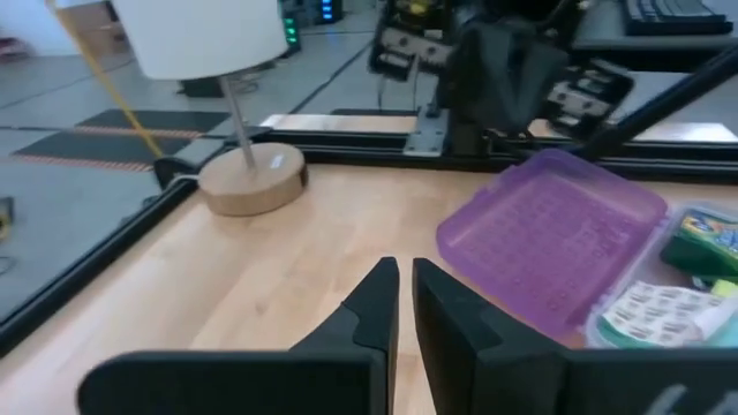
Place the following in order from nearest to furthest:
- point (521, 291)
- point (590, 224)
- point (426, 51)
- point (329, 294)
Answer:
point (426, 51) < point (521, 291) < point (329, 294) < point (590, 224)

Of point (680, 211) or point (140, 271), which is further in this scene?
point (140, 271)

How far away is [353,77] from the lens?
12.347ft

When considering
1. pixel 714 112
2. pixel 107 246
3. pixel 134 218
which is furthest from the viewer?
pixel 714 112

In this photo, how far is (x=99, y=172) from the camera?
2.60 m

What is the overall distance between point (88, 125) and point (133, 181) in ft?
5.18

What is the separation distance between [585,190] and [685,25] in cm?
53.9

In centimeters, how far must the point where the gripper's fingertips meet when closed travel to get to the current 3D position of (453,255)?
22.3

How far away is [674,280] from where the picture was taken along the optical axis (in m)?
0.30

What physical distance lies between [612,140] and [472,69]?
0.920ft

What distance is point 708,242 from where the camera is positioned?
29.2 cm

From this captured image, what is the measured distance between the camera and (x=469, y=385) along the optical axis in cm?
6.1

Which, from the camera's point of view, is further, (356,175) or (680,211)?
(356,175)

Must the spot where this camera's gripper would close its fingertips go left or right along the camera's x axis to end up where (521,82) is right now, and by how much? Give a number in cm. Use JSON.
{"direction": "right", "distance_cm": 8.2}

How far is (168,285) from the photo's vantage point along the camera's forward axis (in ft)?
1.23

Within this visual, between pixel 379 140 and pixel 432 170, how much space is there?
0.10 m

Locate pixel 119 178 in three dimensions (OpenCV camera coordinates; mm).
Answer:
(-1696, -221, 2485)

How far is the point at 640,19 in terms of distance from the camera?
2.348ft

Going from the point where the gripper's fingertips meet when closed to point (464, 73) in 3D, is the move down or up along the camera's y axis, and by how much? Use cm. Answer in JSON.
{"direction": "up", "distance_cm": 11.0}

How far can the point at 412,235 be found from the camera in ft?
1.32

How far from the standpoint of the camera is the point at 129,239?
43.1 centimetres

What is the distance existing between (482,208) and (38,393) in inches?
16.05

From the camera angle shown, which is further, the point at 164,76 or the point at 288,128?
the point at 288,128

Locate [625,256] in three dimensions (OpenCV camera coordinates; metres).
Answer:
(0.229, 0.041, 0.335)

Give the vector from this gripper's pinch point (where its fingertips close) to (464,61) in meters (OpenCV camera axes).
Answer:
(0.050, -0.117, 0.134)

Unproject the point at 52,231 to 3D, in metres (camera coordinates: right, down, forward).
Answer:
(-1.763, 0.111, 2.037)

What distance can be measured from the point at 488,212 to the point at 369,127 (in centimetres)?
31.0
